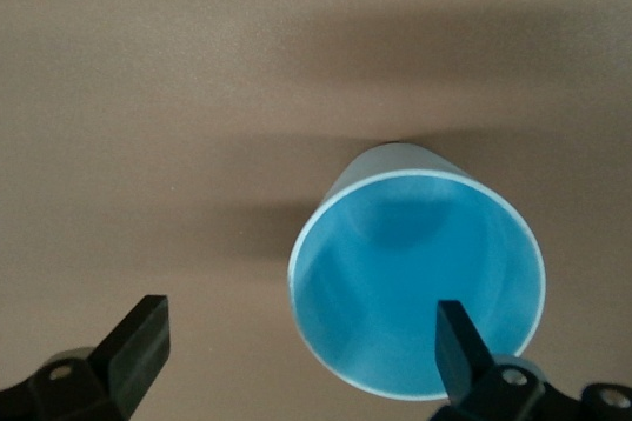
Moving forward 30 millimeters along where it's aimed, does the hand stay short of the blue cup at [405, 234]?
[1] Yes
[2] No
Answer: [1] Yes
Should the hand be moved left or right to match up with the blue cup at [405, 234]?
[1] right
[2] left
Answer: [1] right
